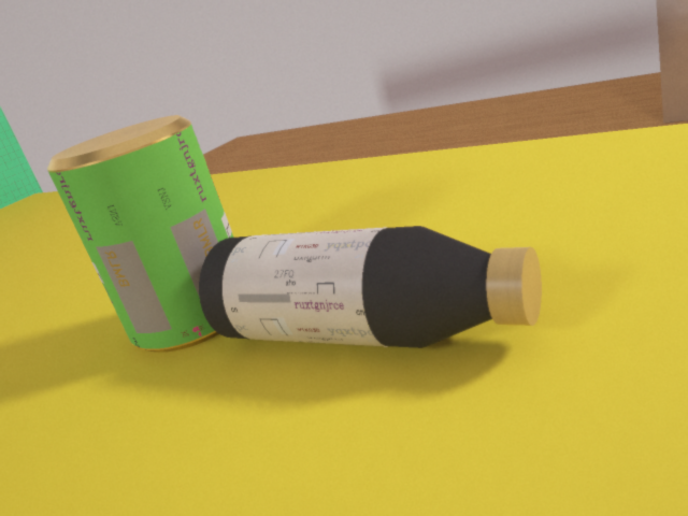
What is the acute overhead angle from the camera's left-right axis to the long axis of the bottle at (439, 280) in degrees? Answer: 28 deg
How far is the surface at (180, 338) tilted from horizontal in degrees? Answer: 89 deg
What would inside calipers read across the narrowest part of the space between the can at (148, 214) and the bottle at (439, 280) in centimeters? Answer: 1 cm
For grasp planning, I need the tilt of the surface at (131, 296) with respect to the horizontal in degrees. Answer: 90 deg
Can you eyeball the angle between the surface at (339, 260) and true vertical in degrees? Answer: 55 deg
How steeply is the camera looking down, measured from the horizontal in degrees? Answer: 23 deg
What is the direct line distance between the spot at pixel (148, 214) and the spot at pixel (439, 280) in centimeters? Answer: 14 cm
